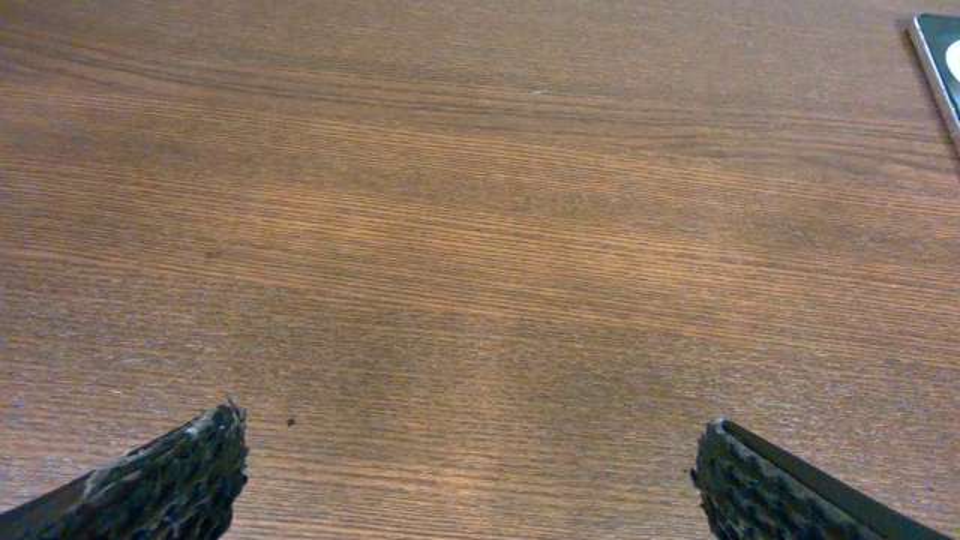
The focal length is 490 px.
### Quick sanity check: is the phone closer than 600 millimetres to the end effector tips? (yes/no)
Yes.

